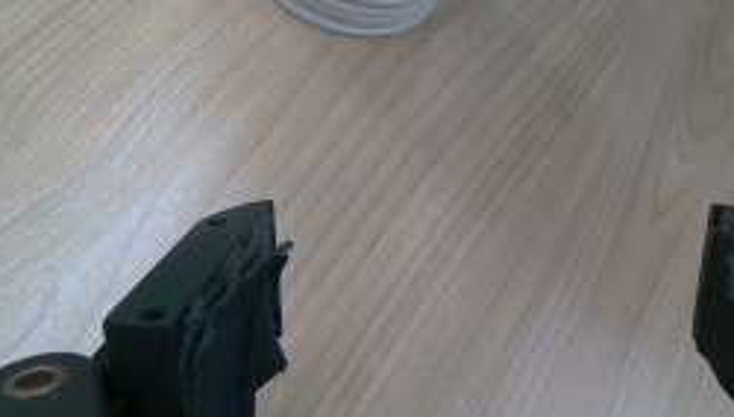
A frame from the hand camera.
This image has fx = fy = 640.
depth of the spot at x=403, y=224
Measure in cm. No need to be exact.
The depth is 19 cm.
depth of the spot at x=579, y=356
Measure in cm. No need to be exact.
The depth is 19 cm.
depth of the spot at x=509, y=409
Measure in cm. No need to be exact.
The depth is 18 cm.
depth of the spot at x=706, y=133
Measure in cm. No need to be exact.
The depth is 24 cm.
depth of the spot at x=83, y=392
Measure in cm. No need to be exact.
The depth is 7 cm.
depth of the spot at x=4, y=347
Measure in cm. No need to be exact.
The depth is 15 cm.
